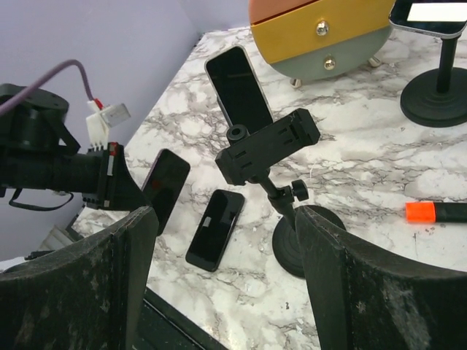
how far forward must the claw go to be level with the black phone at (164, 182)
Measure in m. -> About 0.237 m.
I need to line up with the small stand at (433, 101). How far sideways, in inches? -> 12.2 in to the right.
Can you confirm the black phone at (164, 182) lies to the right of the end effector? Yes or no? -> No.
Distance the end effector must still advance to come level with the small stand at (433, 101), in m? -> About 0.285 m.
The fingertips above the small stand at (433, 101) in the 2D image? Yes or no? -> No.
